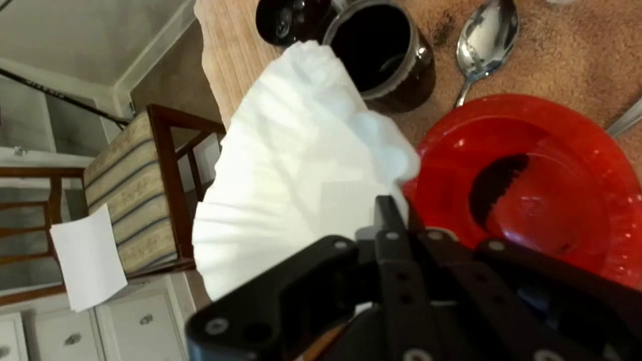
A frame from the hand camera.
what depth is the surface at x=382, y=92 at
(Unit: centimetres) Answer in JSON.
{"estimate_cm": 26.8}

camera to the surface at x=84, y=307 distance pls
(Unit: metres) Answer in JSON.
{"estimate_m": 1.295}

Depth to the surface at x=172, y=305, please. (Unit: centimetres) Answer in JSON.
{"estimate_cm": 165.5}

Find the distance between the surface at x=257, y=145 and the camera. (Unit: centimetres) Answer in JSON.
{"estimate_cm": 20.3}

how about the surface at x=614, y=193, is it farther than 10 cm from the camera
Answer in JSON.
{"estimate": true}

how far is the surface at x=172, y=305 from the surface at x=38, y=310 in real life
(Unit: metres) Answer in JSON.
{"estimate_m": 0.502}

